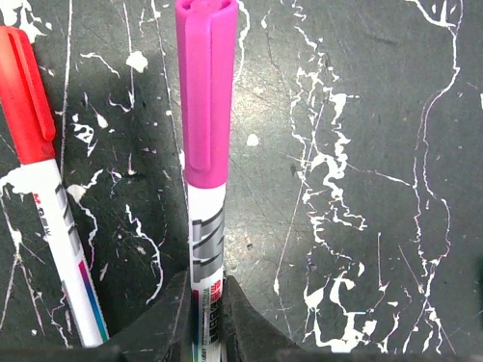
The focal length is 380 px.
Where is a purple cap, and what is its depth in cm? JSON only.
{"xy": [206, 23], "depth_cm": 6.9}
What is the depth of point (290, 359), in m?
0.034
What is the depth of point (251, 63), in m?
0.133
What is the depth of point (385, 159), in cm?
15.4
